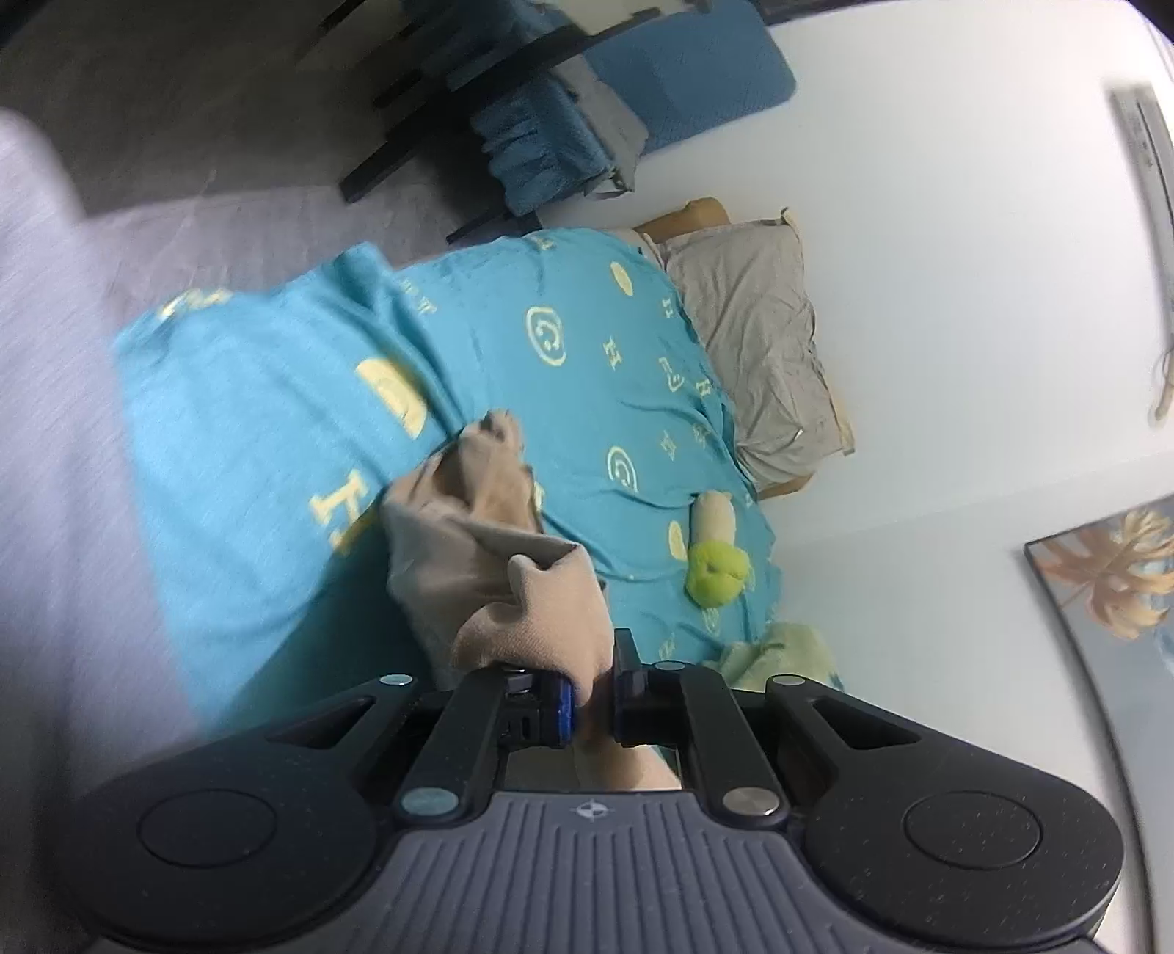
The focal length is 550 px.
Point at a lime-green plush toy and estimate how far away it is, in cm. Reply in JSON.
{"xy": [719, 568], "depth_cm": 85.3}
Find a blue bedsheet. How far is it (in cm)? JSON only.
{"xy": [275, 412], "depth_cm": 28.8}
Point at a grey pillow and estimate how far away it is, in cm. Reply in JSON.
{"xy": [739, 276], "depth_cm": 117.2}
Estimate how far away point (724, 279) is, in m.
1.178
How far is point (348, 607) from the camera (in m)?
0.307
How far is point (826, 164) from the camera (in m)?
1.131
